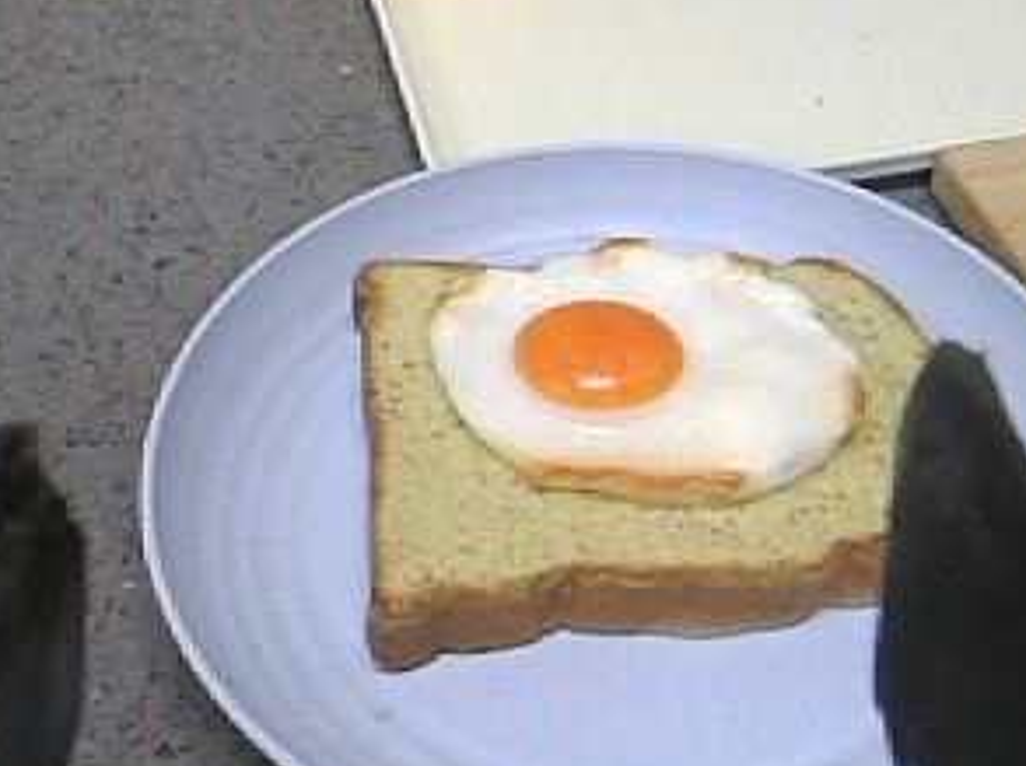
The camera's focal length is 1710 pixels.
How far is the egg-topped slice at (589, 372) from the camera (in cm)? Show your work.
Actual span ≈ 9.9 cm
Edges: (439, 372), (859, 372)
Span in the image = 859 − 439 = 420 px
Depth = focal length × actual span ÷ span in the image = 1710 × 9.9 ÷ 420 = 40.3 cm
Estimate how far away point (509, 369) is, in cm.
40.5
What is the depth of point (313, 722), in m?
0.35
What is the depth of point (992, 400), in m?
0.11
